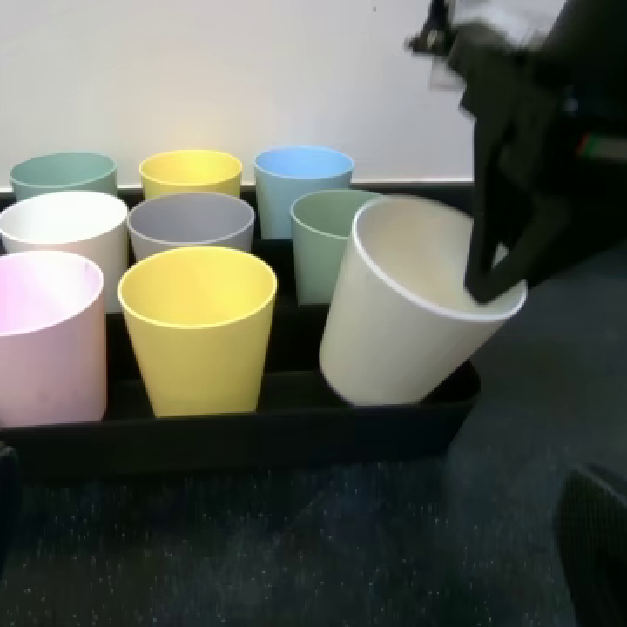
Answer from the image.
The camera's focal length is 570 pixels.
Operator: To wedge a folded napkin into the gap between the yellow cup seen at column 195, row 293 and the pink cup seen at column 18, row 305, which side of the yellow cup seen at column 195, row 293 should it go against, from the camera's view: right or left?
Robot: Left.
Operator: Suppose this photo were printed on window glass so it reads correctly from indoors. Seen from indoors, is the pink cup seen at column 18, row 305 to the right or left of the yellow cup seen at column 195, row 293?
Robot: Left.
